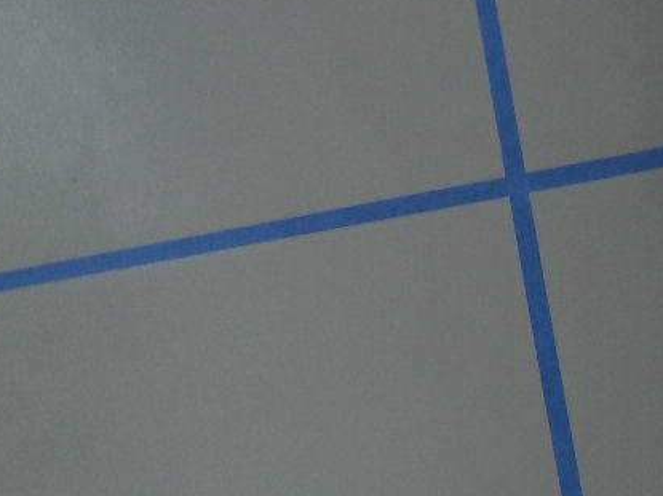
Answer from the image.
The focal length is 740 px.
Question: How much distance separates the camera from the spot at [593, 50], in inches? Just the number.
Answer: 14.2

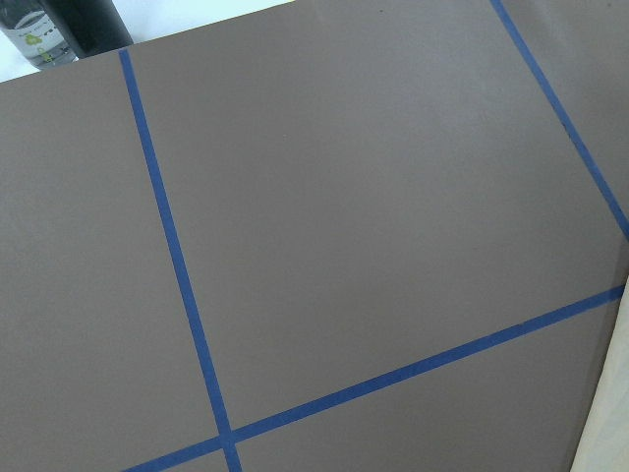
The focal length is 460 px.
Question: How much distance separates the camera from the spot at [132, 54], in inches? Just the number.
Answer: 18.8

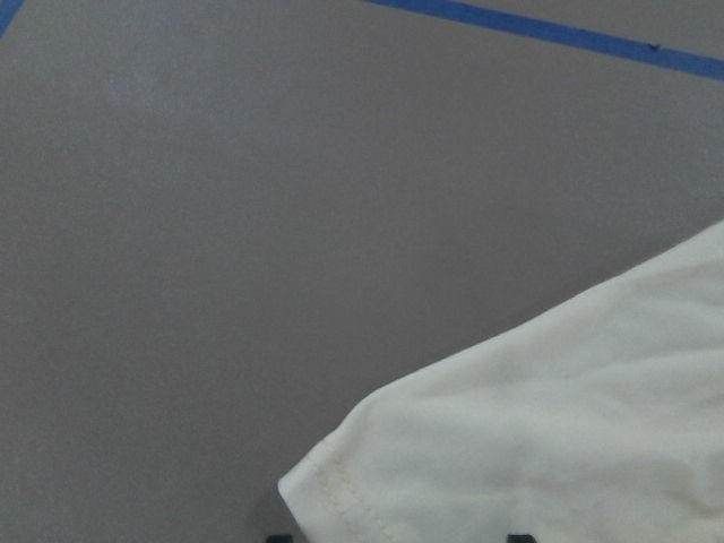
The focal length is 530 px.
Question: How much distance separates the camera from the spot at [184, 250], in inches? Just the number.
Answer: 7.5

